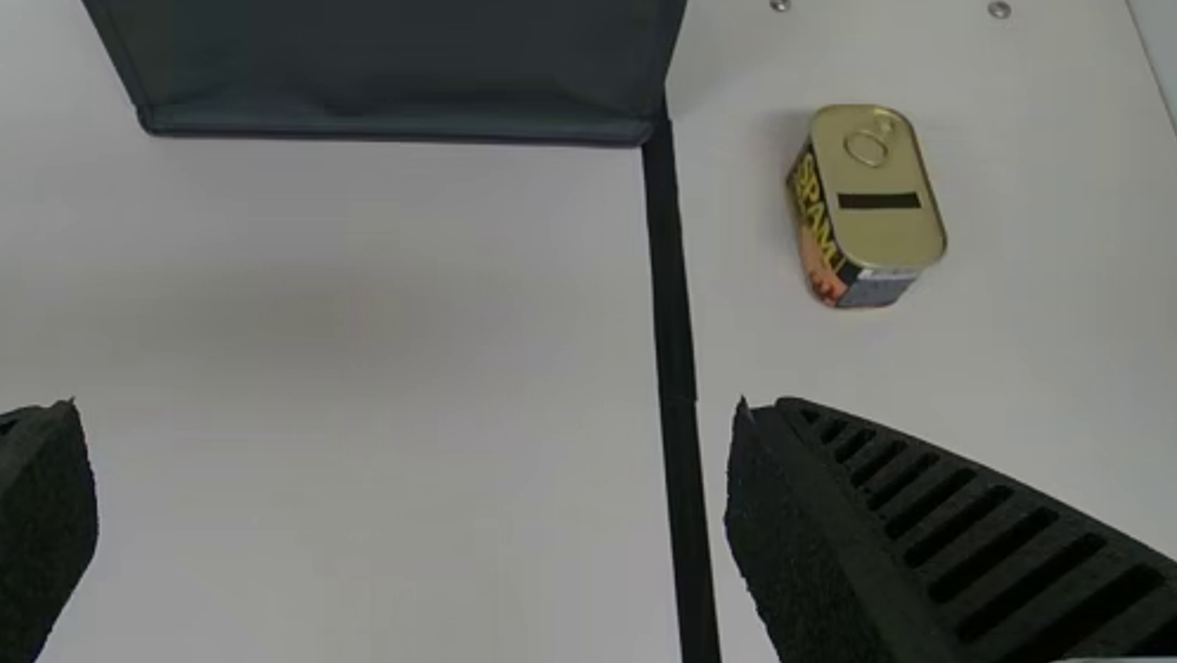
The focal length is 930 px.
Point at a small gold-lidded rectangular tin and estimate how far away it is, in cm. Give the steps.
Pixel: (863, 197)
Edge pixels: (839, 107), (888, 304)
Size in the image = sqrt((888 - 839)^2 + (304 - 107)^2) = 203 px
True size ≈ 10.7 cm
Distance = focal length * true size / size in the image = 930 * 10.7 / 203 = 49.0 cm
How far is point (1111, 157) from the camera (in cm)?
53.6
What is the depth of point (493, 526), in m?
0.438
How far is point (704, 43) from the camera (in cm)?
56.5
